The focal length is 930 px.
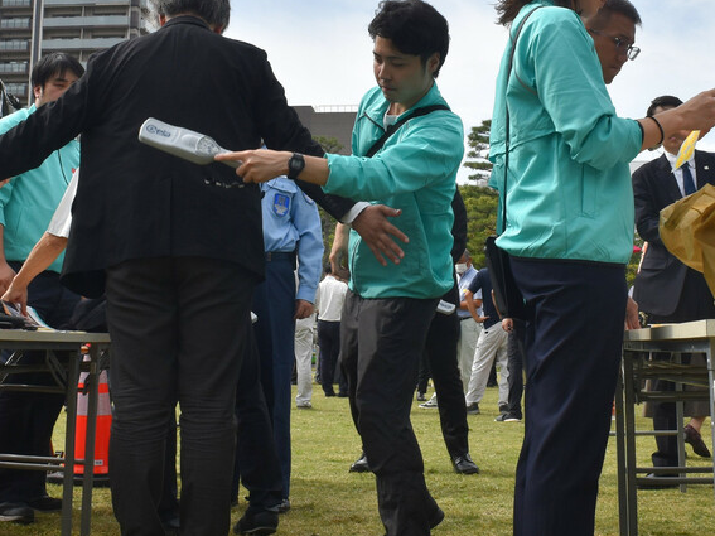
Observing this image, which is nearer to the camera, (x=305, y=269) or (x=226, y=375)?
(x=226, y=375)

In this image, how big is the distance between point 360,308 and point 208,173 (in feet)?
2.28

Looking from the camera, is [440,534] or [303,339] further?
[303,339]

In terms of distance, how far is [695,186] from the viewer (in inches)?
197

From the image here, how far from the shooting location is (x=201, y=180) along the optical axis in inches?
113

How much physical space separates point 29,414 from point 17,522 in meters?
0.55

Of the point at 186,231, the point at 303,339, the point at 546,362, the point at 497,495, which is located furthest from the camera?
the point at 303,339

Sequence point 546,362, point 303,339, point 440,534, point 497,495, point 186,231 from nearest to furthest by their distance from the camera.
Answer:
point 546,362, point 186,231, point 440,534, point 497,495, point 303,339

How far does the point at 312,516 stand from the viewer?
417cm

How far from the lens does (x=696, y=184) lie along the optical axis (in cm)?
497

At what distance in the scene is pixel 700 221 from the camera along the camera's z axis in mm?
2143

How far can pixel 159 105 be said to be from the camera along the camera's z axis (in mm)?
2940

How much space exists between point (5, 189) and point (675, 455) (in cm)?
371

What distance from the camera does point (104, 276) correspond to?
120 inches

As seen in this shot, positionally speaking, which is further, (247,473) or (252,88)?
(247,473)

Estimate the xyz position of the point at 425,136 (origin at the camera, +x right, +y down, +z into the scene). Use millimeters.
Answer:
(216, -415, 2928)

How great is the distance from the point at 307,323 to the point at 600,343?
1051 centimetres

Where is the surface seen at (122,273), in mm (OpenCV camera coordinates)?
(-721, 15, 2888)

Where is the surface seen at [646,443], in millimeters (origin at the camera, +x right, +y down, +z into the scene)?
(2149, 1304, 6887)

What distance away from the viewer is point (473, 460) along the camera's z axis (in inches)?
242

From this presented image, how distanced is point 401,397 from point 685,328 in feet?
4.00

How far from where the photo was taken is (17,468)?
3.82 m

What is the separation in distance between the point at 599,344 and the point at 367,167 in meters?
0.91
